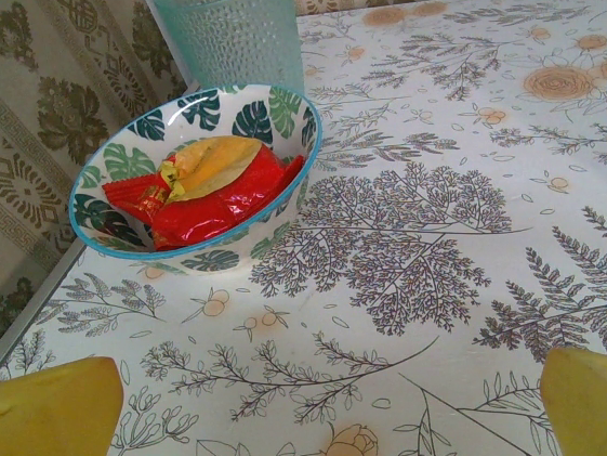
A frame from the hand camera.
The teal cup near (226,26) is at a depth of 22.0 cm.
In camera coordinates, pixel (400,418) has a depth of 15.3 cm.
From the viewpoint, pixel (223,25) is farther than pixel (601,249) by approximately 4.3 cm.
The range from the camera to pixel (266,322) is 19.5 cm.
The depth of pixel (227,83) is 24.4 cm.
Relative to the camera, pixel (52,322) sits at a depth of 22.7 cm.
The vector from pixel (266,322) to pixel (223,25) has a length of 15.3 cm.
